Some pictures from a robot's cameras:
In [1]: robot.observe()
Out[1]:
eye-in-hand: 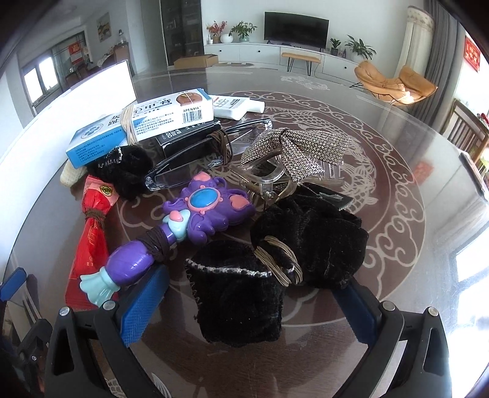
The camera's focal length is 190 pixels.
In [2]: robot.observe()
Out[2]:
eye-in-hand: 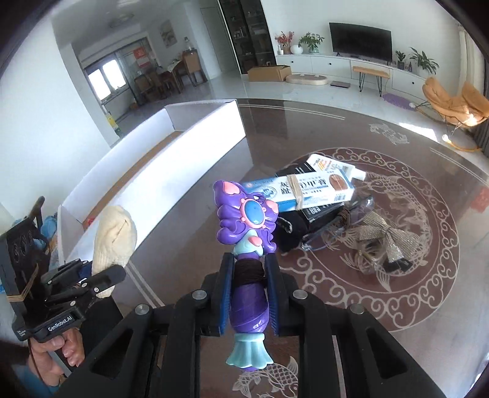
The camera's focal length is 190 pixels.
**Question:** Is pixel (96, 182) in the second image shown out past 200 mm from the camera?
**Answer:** yes

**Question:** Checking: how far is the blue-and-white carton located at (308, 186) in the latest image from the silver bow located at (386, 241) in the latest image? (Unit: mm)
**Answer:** roughly 114 mm

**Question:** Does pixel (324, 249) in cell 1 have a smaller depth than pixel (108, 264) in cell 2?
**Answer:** yes

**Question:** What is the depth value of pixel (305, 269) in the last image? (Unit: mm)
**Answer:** roughly 212 mm

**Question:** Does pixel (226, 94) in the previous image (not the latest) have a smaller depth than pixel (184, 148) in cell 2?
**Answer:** yes

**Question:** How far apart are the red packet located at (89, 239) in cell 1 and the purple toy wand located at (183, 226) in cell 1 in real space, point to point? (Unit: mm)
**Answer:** roughly 77 mm

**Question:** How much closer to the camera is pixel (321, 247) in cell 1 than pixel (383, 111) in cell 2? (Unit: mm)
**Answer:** 1239 mm

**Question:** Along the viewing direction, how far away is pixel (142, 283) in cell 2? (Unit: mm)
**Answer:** roughly 250 mm

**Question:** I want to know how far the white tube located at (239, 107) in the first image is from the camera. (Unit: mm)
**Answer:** roughly 203 mm

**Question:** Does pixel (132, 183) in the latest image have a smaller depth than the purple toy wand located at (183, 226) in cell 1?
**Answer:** no

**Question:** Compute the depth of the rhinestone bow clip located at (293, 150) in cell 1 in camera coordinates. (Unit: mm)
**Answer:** roughly 110 mm

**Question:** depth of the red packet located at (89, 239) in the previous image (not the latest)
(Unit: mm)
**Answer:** roughly 98 mm

